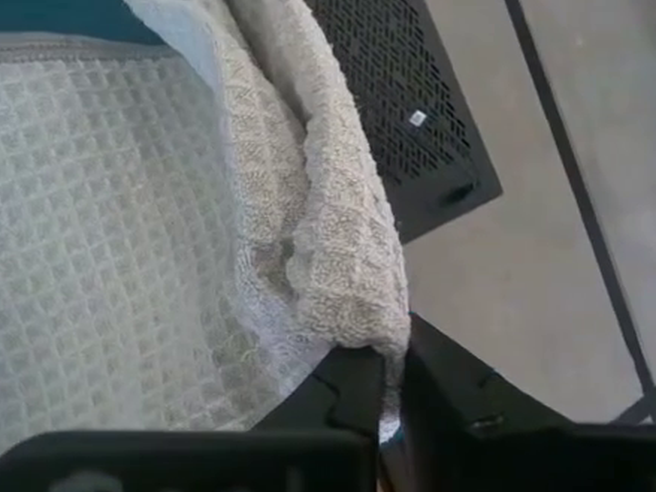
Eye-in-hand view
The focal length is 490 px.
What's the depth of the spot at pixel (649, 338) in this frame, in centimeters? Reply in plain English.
Roughly 165 cm from the viewpoint.
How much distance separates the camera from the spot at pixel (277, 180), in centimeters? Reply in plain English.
11 cm, roughly.
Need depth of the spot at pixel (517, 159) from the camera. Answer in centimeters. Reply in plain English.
150 cm or so.
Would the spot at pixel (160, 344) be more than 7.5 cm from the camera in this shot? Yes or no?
Yes
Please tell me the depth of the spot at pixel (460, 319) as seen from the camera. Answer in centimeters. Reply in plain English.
130 cm or so.
